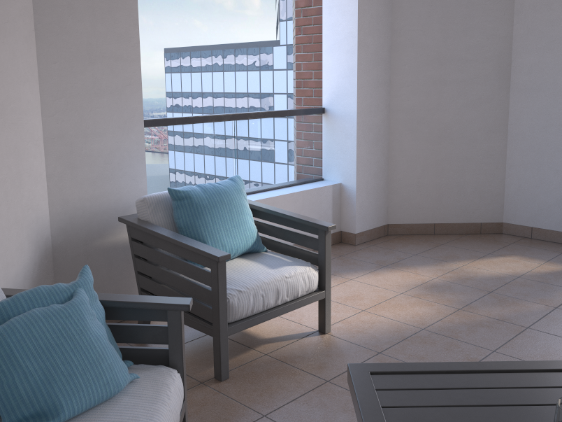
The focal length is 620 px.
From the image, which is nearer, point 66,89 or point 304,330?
point 66,89

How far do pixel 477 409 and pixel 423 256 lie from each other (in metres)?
3.09

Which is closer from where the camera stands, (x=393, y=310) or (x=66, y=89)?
(x=66, y=89)

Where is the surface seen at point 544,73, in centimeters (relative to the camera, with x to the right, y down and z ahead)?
(208, -109, 490)

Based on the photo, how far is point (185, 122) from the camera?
4.05m

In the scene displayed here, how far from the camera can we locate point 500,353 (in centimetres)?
309

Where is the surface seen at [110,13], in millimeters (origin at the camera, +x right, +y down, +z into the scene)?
(-894, -1031, 3196)

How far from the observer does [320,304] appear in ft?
10.9

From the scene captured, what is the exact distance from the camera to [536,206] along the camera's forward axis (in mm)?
5125

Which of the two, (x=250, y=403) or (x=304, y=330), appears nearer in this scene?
(x=250, y=403)

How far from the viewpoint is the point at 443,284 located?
4099 millimetres

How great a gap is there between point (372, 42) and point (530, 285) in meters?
2.16

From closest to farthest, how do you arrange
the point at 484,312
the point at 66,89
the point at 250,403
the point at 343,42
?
the point at 250,403 → the point at 66,89 → the point at 484,312 → the point at 343,42

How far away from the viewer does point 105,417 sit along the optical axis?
1.76 metres

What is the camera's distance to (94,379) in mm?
1801

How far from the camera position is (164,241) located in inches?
117

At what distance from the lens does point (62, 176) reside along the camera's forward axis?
10.3 feet

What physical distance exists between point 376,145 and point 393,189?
1.47 feet

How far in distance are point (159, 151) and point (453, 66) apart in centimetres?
259

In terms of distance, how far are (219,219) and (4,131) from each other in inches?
43.4

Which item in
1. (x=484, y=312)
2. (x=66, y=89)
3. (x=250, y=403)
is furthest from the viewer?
(x=484, y=312)

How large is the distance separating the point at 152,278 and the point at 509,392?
1925 mm

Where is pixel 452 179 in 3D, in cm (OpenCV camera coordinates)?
(145, -27, 526)
